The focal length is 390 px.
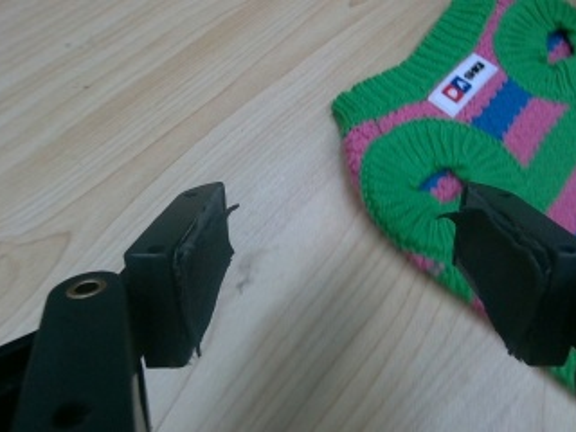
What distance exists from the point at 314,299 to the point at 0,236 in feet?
0.394

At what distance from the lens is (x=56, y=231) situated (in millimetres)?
154

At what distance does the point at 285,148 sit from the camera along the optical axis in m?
0.167

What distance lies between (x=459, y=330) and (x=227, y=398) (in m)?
0.081

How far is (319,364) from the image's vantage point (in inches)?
5.07

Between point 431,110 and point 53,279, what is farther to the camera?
point 431,110

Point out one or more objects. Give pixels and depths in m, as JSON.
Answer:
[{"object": "green armhole cuff", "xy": [423, 170], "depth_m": 0.153}]

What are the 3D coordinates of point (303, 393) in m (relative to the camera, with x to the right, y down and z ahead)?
(0.005, 0.057, 0.125)

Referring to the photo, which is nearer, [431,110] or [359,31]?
[431,110]

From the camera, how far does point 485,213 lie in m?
0.086

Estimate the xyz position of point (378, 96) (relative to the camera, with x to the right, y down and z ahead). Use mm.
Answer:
(41, -54, 173)

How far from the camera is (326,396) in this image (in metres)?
0.124

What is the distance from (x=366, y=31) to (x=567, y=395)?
180 mm

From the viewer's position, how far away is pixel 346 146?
0.162 metres

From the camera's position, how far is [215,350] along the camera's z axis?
0.132 meters

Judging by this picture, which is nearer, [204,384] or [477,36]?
[204,384]

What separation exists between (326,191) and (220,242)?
7.1 cm

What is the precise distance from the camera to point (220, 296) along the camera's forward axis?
5.51 inches
